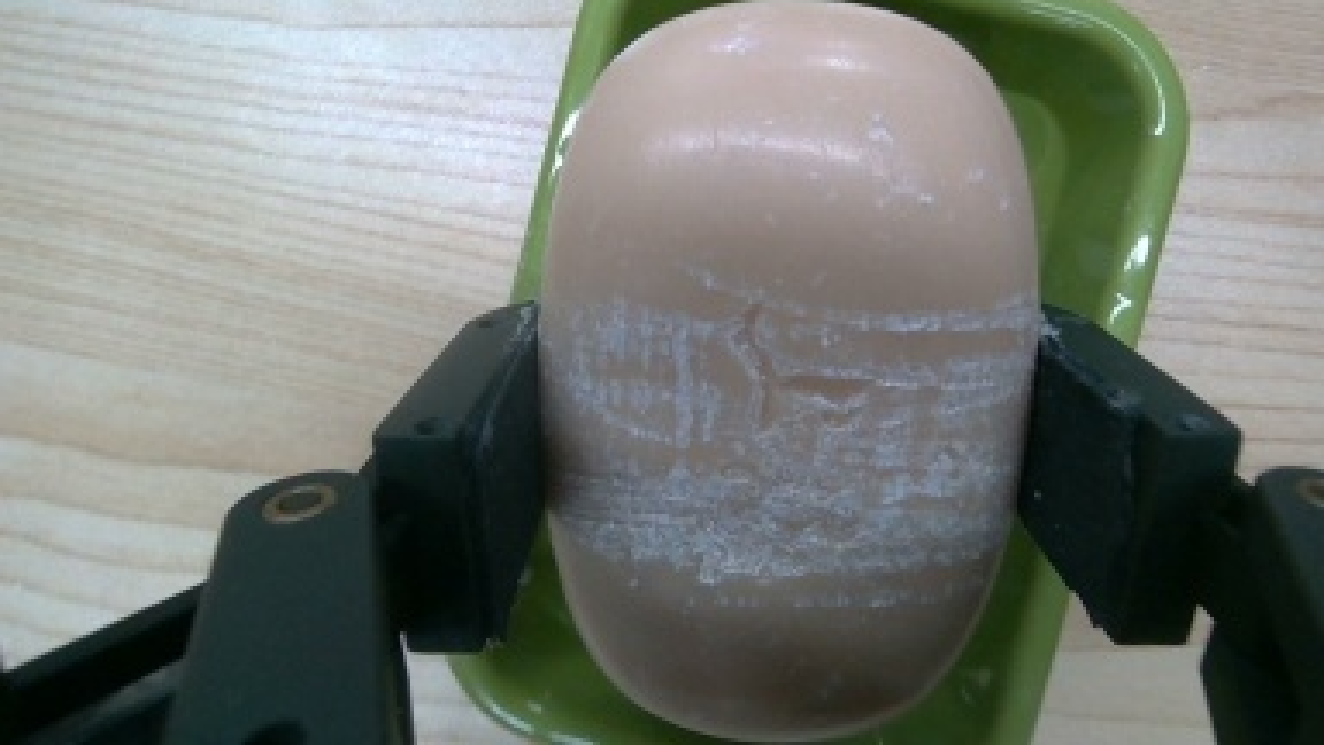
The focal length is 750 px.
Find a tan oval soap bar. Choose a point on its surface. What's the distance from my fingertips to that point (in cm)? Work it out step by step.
Where the fingertips would meet: at (789, 374), depth ~ 11.2 cm
Tan oval soap bar: at (794, 308), depth ~ 6.9 cm
Forward = object depth - fingertip depth = 6.9 - 11.2 = -4.3 cm
Right of the fingertips ~ -0.3 cm
Down from the fingertips ~ -0.9 cm
Straight-line distance = sqrt(forward**2 + right**2 + down**2) = sqrt((-4.3)**2 + (-0.3)**2 + (-0.9)**2) = 4.4 cm
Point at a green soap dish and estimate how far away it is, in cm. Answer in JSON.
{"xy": [1077, 63], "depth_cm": 11.1}
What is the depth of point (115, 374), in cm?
14.9
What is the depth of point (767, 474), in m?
0.074
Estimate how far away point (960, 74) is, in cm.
7.5
